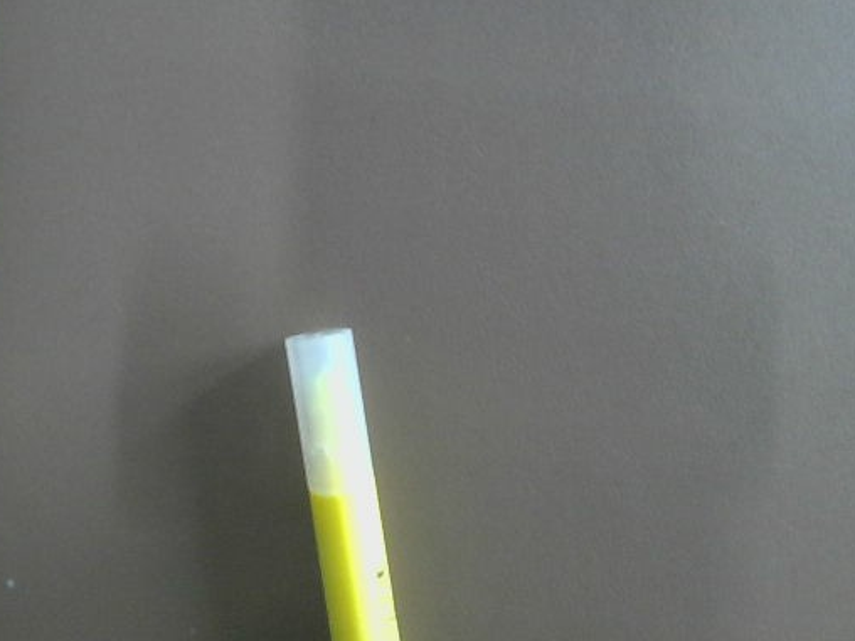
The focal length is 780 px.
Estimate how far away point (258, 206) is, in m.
0.186
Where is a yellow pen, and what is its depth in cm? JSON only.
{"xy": [322, 360], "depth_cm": 17.8}
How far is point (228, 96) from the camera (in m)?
0.186
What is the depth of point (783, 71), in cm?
19.2
